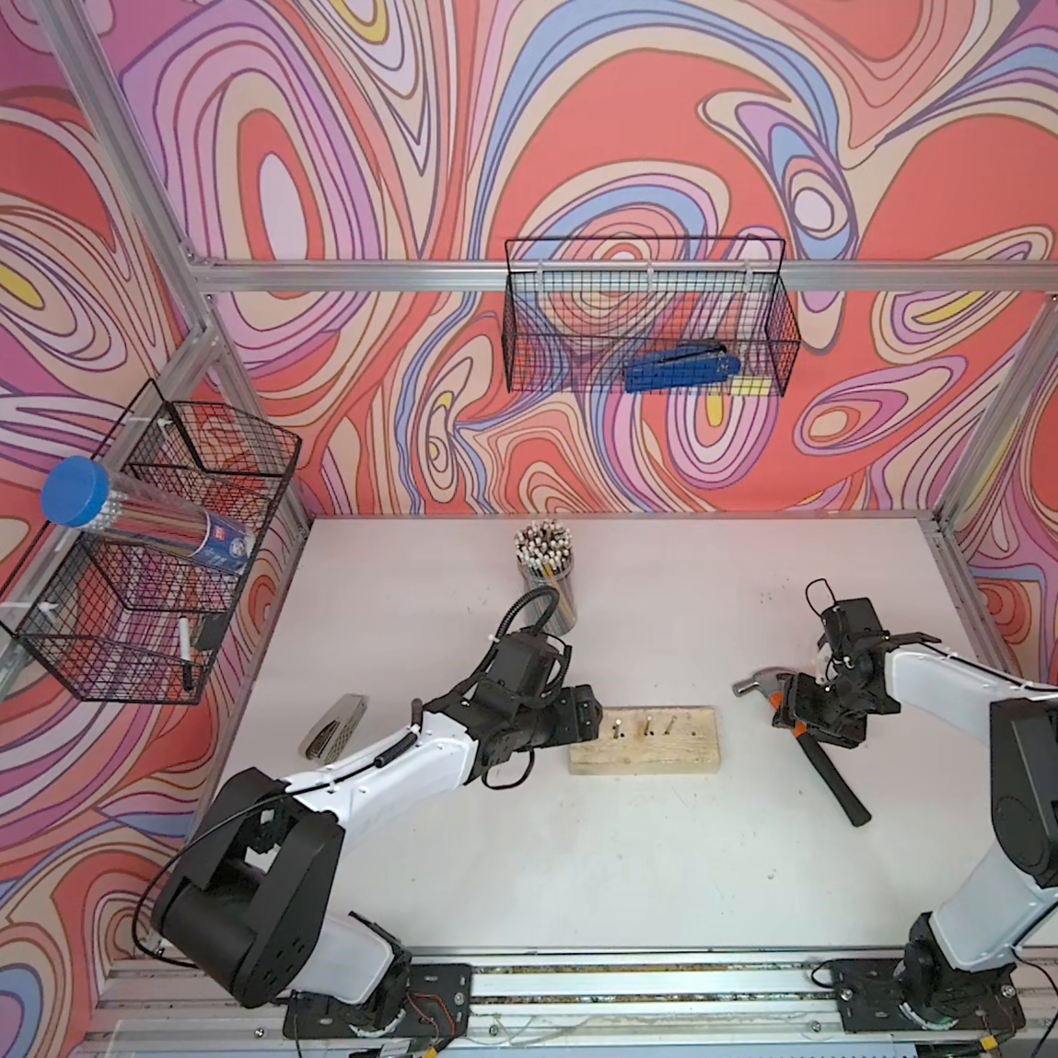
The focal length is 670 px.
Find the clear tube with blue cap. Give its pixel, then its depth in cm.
(84, 491), 62.6 cm
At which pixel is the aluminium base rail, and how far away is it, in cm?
(537, 1033), 73.5 cm
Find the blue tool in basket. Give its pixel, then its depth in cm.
(662, 368), 83.4 cm
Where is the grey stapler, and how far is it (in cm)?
(328, 734), 93.4 cm
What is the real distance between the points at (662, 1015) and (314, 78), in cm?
111.9
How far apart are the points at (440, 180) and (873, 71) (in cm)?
52.3
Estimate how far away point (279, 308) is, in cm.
95.5
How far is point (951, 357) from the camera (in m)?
1.03
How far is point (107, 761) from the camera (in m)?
0.78
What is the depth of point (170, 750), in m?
0.87
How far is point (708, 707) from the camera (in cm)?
96.0
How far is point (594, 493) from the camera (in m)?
1.24
